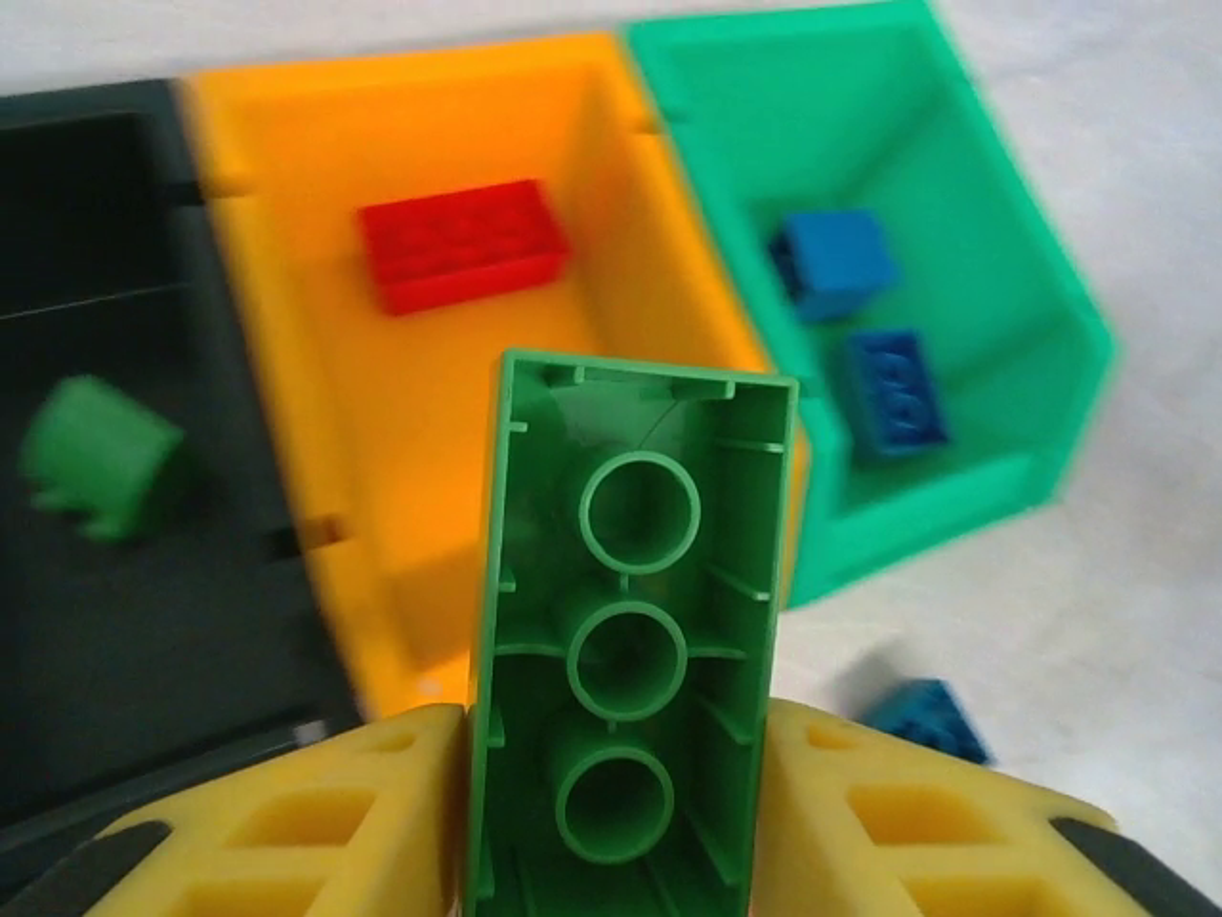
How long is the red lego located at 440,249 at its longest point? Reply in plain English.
The maximum extent of the red lego located at 440,249 is roughly 0.064 metres.
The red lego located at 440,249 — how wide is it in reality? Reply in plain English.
A grasp on the red lego located at 440,249 requires a jaw opening of about 0.034 metres.
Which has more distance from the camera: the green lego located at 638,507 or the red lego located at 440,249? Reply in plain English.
Of the red lego located at 440,249 and the green lego located at 638,507, the one sitting further away is the red lego.
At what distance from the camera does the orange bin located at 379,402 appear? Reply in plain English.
By my estimate, the orange bin located at 379,402 is 0.251 metres from the camera.
